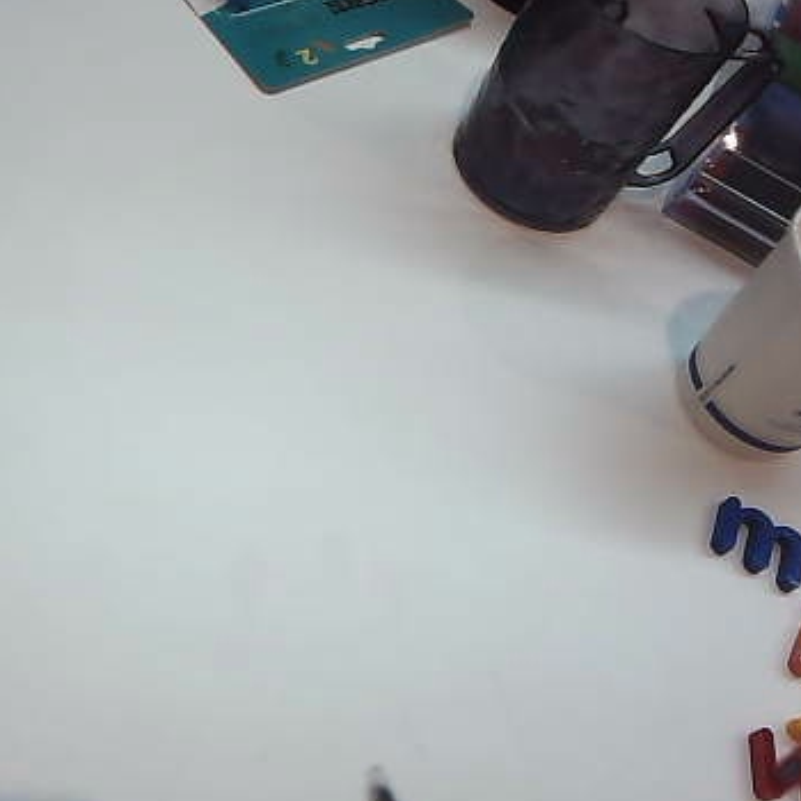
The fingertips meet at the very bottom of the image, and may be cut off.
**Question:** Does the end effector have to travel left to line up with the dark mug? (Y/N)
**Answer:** N

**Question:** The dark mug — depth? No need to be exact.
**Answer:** 36cm

